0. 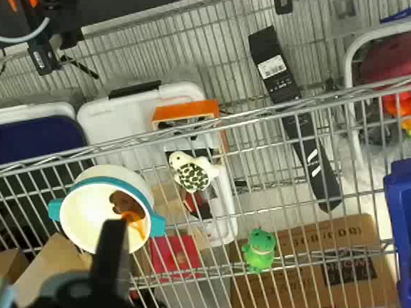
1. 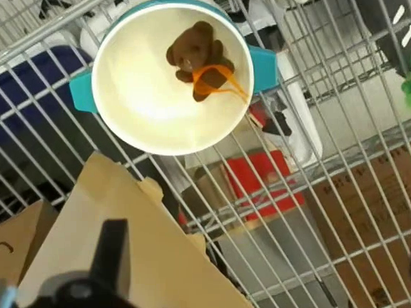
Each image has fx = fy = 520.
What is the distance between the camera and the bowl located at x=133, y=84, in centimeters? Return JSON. {"result_cm": 43.7}
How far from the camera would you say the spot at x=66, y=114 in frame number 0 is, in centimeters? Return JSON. {"result_cm": 114.4}
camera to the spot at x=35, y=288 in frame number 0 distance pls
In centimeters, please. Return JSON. {"result_cm": 72.2}
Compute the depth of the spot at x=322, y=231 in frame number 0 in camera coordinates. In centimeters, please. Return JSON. {"result_cm": 153.6}
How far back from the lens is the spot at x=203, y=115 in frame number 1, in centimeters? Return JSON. {"result_cm": 44.7}
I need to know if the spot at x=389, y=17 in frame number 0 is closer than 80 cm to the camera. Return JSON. {"result": false}
